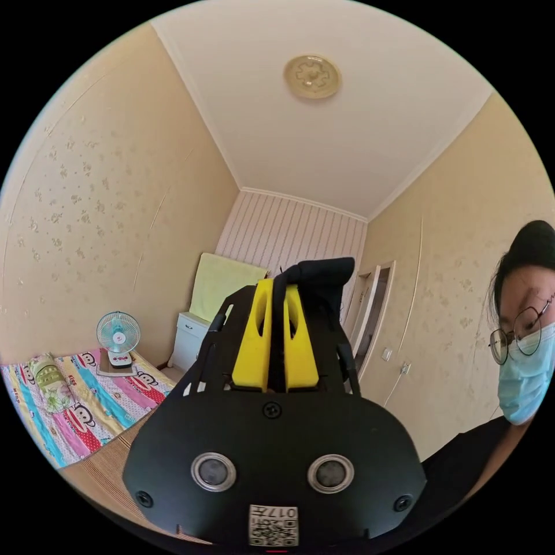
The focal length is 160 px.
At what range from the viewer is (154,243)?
1.433m

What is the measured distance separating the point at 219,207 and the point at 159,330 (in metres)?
2.155

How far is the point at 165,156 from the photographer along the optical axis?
3.638ft

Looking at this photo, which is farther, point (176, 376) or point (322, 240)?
point (322, 240)

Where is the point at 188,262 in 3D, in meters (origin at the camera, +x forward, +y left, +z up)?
(2.156, 1.353, 0.311)

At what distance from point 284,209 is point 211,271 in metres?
1.764

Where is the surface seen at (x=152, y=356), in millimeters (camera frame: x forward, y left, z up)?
(1727, 1801, -1033)

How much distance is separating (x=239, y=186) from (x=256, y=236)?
119.2 cm

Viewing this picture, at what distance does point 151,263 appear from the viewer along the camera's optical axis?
147.3 cm

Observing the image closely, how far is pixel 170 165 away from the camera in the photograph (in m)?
1.235

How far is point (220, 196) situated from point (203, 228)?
2.160 ft

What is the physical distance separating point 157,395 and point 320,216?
11.234ft

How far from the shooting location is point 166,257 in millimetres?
1693

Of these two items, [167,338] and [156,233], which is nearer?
[156,233]

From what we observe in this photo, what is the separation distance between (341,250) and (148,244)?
9.662ft

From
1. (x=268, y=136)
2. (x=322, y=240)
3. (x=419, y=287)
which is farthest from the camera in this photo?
(x=322, y=240)

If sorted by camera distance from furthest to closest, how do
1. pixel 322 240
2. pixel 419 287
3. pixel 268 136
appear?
pixel 322 240 > pixel 268 136 > pixel 419 287

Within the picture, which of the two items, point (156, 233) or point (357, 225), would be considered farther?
point (357, 225)

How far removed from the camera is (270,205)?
9.646ft

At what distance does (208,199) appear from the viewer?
2166 millimetres

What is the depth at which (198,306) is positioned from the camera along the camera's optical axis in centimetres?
232.6

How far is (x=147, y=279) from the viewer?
146.9cm

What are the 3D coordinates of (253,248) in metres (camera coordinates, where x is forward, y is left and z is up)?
(2.875, 0.495, 0.622)
